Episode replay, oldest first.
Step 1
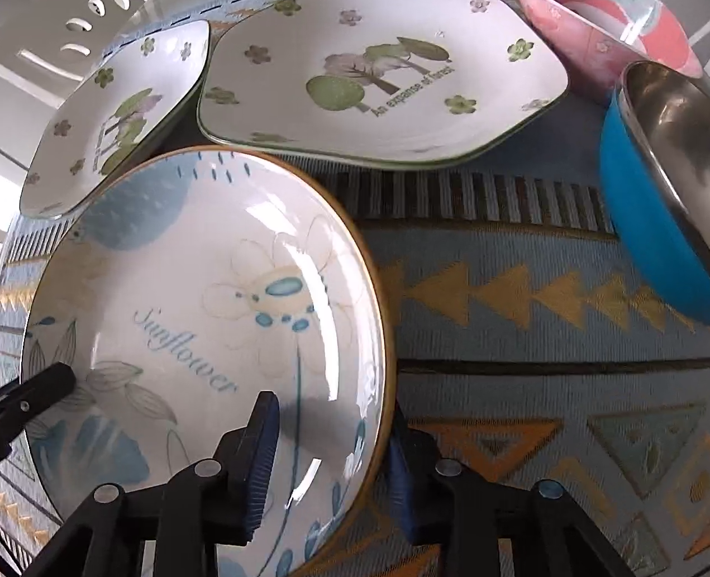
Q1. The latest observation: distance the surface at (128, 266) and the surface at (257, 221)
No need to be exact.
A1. Best guess: 0.08 m.

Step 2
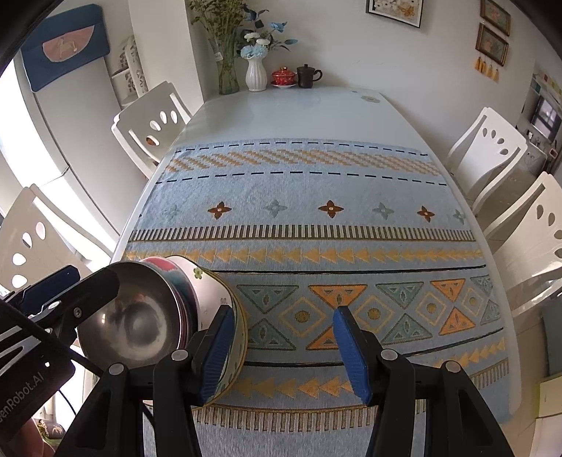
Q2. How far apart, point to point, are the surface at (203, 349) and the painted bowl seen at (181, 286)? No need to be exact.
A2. That's roughly 0.14 m.

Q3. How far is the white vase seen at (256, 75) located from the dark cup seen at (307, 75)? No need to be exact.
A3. Straight line: 0.22 m.

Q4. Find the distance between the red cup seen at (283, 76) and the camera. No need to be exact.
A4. It's 0.81 m away.

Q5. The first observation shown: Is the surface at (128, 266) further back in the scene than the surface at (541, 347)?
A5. yes

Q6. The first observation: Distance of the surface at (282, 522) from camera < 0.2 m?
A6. yes

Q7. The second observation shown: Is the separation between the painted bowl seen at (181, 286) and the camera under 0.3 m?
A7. yes

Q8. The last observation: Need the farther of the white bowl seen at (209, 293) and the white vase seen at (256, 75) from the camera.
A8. Probably the white vase.

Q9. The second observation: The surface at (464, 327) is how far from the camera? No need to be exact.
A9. The camera is 0.24 m from the surface at (464, 327).

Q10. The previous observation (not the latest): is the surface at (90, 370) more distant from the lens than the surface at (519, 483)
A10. yes

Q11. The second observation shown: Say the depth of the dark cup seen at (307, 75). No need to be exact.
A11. About 0.82 m from the camera.

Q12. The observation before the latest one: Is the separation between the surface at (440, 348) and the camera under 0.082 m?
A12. no

